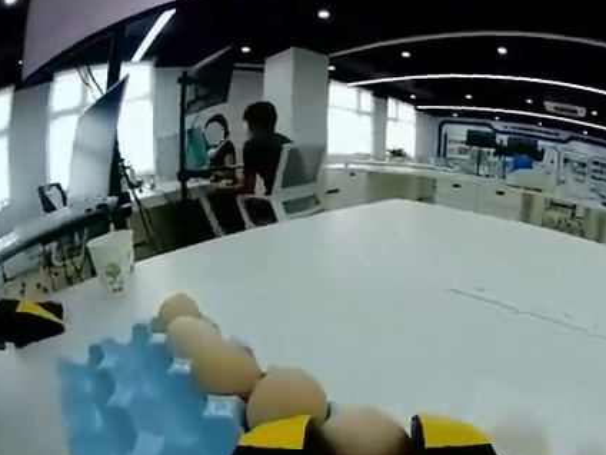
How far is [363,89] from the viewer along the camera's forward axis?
5.88m

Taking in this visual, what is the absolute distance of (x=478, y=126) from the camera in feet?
18.20

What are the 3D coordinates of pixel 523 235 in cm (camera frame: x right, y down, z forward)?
(51.8, 0.0, 58.0)

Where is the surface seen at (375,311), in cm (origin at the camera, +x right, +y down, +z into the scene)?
(7.5, 8.8, 30.3)

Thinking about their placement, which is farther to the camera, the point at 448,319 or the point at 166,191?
the point at 166,191

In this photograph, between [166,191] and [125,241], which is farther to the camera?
[166,191]

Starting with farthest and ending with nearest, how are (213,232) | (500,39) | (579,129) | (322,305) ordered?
(579,129) → (500,39) → (213,232) → (322,305)

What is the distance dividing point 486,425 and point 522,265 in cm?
36.9

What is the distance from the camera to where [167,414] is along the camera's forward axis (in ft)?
0.46

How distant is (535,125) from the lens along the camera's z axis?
492.2 cm

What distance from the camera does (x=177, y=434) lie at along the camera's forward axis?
0.400ft

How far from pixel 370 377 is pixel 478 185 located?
2.53 meters

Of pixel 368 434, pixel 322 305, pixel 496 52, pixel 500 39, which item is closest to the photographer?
pixel 368 434

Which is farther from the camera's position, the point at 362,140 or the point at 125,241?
the point at 362,140

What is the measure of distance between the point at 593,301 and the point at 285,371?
0.43 m

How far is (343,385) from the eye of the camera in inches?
7.86

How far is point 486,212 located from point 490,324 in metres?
2.37

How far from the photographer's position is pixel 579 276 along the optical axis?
0.34 m

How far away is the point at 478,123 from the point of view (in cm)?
553.0

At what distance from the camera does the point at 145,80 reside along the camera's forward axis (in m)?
3.82

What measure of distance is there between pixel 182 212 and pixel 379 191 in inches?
84.24

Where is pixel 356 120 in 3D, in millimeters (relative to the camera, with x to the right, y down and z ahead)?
(1028, -2261, 6006)

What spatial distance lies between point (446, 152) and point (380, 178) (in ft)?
10.47
